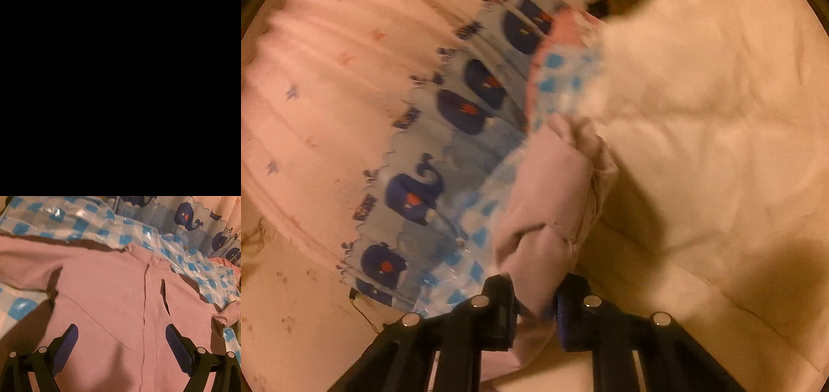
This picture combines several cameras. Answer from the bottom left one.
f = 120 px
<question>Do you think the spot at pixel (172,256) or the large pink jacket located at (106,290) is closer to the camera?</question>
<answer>large pink jacket located at (106,290)</answer>
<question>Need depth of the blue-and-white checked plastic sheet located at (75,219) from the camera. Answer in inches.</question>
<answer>14.9</answer>
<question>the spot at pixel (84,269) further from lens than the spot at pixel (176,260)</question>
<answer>no</answer>
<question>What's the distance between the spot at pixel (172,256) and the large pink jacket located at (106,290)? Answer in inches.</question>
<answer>17.3</answer>
